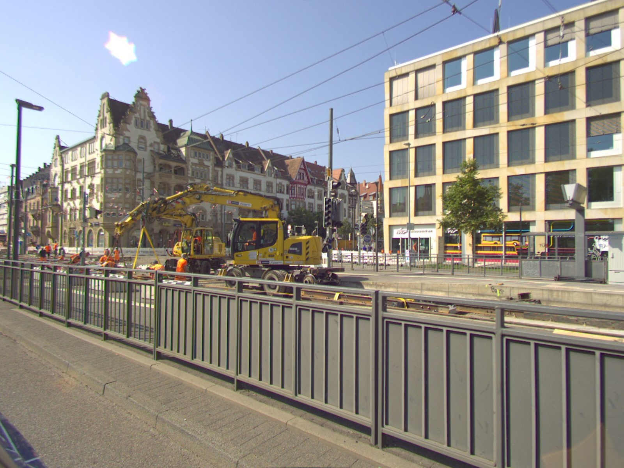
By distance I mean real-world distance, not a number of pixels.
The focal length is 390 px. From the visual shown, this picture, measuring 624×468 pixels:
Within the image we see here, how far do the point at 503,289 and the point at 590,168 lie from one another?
2362 cm

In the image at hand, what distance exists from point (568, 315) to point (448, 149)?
29.6 meters

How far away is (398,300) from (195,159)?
200 ft

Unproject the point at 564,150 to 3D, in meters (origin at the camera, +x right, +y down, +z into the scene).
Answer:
(19.45, -6.24, 30.02)

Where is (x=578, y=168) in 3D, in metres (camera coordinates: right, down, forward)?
(19.99, -4.78, 29.23)

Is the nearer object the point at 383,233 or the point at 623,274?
the point at 623,274

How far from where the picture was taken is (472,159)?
28145 millimetres

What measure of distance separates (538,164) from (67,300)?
3289 centimetres

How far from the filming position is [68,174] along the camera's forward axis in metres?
70.3

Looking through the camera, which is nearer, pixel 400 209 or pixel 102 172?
pixel 400 209

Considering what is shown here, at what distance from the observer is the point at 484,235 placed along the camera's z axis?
33.8m

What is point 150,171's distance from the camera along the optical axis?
6223 cm

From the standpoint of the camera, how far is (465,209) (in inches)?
1066

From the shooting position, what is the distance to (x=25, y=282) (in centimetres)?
754

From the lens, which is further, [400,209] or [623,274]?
[400,209]

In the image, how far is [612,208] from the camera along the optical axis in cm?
2788

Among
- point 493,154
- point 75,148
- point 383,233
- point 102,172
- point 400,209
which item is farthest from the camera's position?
point 75,148

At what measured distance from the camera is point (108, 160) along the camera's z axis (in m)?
58.0

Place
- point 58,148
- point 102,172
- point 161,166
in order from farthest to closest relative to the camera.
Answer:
point 58,148, point 161,166, point 102,172

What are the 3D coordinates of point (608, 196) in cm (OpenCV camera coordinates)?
(2149, -263, 2828)

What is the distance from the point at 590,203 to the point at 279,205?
25.2 meters

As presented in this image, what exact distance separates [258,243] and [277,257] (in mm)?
914

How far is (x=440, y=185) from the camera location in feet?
119
